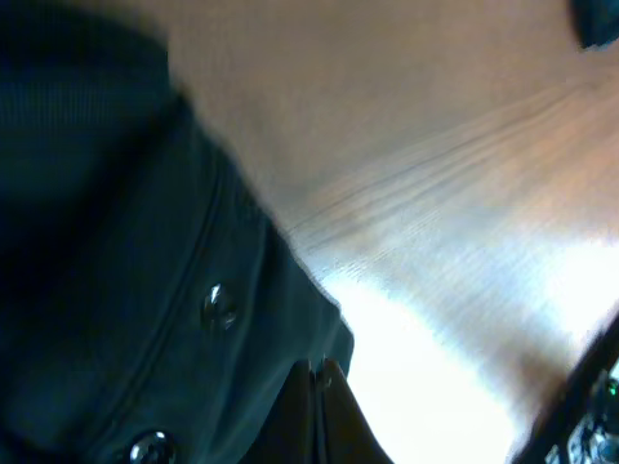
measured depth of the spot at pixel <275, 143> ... 228 mm
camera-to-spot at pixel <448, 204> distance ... 321 mm
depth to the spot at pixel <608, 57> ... 473 mm
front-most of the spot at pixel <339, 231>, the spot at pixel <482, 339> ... the spot at pixel <339, 231>
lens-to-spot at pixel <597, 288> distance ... 513 mm
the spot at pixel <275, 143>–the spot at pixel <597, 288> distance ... 490 mm
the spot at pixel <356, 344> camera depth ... 275 mm
